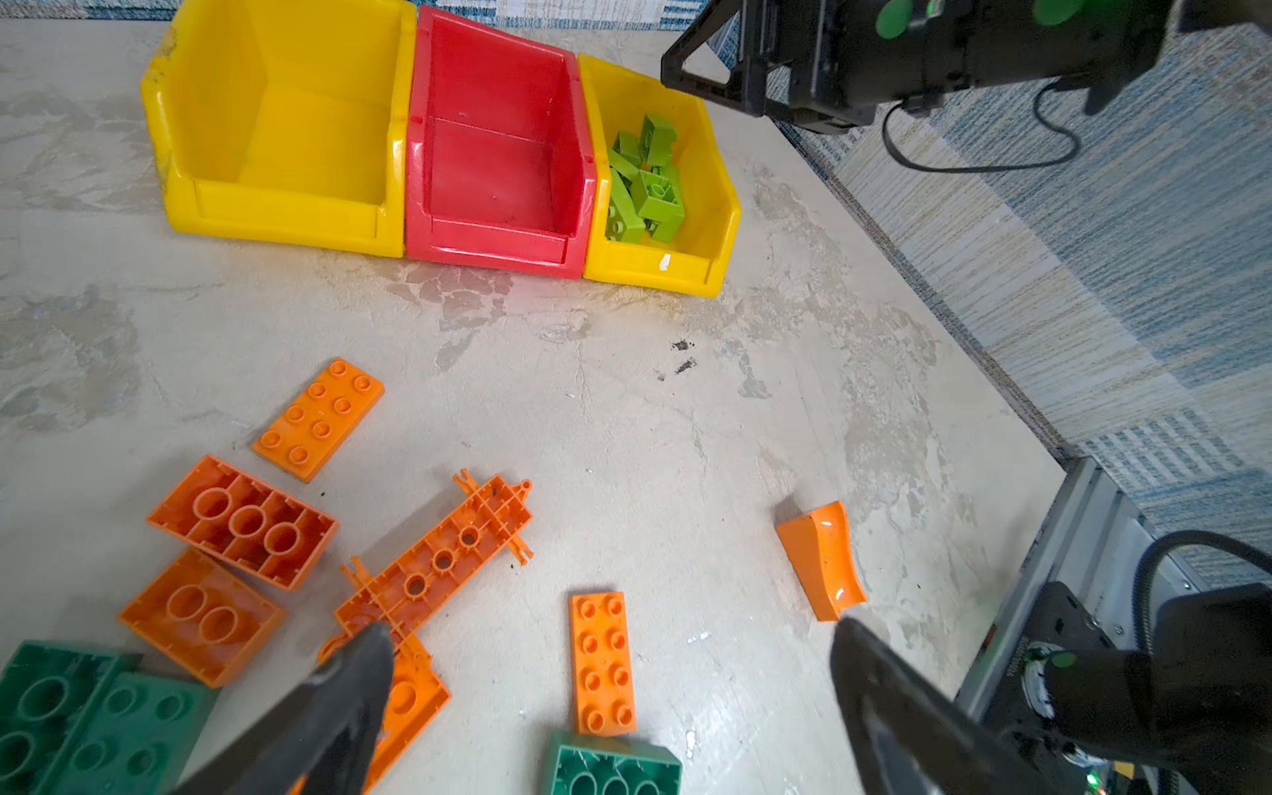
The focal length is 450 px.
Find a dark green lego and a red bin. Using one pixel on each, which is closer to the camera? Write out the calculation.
Dark green lego: pixel (589, 763), depth ≈ 21.6 cm
Red bin: pixel (501, 163), depth ≈ 39.2 cm
Compare the depths: 21.6 < 39.2
Closer: dark green lego
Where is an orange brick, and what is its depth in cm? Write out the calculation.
Pixel: (328, 409)
Opposite edges: (297, 398), (344, 440)
Size in the image = √((344 - 297)² + (440 - 398)²) = 63 px
Real size ≈ 3.4 cm
Distance from the camera = focal length · real size / size in the image = 450 · 3.4 / 63 = 24.3 cm
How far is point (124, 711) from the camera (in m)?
0.170
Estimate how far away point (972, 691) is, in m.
0.324
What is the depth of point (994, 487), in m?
0.433
